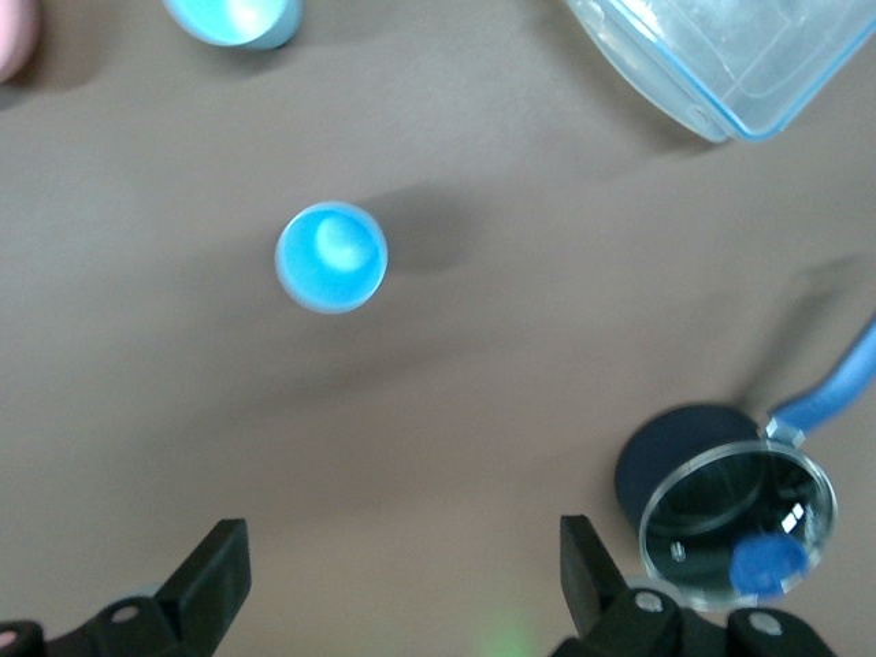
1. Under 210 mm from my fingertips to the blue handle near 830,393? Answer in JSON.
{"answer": false}
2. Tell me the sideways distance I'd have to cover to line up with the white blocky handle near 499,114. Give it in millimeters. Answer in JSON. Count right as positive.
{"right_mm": null}
